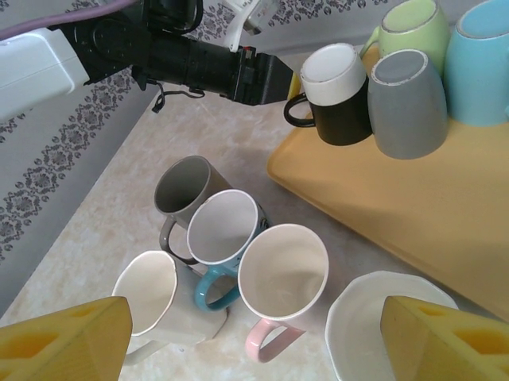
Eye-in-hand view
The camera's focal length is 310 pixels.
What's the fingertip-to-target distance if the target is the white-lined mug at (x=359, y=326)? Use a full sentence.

From the end effector fingertips to the white-lined mug at (x=359, y=326) it is 15.0 centimetres.

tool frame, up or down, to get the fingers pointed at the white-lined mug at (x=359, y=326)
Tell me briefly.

You'd move down.

